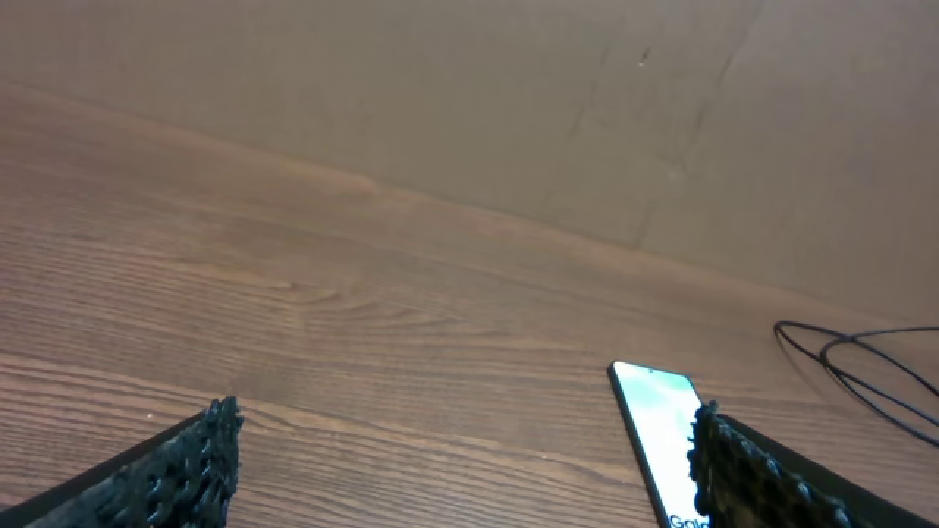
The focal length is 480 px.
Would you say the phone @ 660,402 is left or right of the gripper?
Right
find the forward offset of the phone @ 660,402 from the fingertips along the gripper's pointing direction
22.1 centimeters
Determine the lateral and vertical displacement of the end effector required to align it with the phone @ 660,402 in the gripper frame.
15.2 centimeters right, 19.2 centimeters down
